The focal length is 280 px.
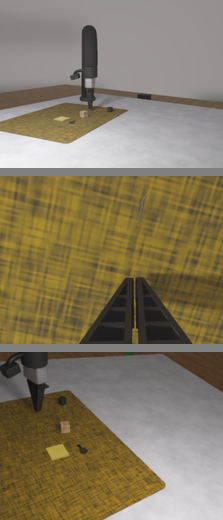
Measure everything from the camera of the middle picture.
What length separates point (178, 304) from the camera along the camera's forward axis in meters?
0.163

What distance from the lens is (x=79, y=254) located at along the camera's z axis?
0.155 metres

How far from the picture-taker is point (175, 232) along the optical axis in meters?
0.148

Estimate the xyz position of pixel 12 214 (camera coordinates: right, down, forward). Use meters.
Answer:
(-0.051, -0.024, 0.150)

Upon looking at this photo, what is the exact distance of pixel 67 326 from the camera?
0.563ft

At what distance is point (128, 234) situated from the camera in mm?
150

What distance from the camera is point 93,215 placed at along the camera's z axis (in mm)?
147

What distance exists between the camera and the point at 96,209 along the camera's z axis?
14.6cm

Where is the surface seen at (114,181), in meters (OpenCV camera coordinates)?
(0.001, -0.040, 0.141)

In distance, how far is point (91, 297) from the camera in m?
0.164

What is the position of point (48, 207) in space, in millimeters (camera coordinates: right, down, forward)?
(-33, -27, 147)

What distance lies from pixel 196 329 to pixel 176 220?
69 mm

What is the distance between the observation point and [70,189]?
5.65 inches
